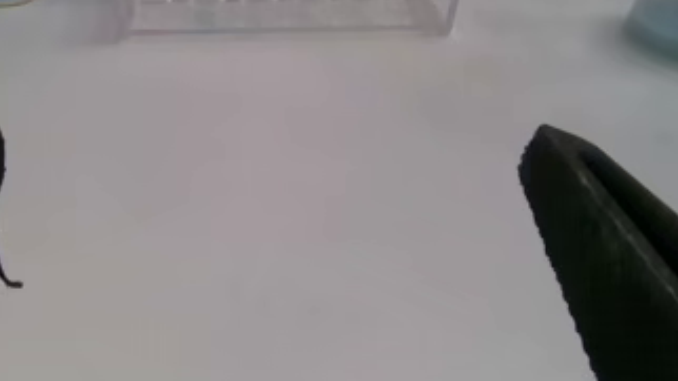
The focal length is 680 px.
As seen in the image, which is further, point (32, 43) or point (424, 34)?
point (424, 34)

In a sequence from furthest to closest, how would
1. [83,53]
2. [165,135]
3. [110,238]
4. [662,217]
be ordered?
1. [83,53]
2. [165,135]
3. [110,238]
4. [662,217]

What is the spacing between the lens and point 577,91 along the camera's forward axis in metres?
0.465

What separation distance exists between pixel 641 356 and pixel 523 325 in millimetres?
230

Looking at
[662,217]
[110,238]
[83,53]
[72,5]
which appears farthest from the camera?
[72,5]

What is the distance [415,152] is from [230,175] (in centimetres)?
10.7

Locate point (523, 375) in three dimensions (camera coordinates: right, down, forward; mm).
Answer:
(73, 75, 301)

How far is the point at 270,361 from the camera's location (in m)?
0.287

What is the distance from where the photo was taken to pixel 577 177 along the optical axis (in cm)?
11.3

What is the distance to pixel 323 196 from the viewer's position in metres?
0.364

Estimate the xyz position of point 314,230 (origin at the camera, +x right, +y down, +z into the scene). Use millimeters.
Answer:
(-13, 20, 345)

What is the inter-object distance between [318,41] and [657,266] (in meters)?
0.404

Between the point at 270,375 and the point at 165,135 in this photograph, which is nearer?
the point at 270,375

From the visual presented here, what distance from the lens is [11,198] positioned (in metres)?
0.332

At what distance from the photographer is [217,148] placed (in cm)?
38.2

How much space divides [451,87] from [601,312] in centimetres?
35.7

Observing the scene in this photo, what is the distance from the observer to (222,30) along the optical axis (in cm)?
47.5

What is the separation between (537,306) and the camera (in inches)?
12.94

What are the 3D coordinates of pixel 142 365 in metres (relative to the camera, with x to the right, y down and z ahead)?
(-0.082, 0.073, 0.276)

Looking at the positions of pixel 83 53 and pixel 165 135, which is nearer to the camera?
pixel 165 135

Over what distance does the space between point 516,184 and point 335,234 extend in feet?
0.351

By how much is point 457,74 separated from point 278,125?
0.430 ft

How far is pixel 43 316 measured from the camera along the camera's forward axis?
0.284m
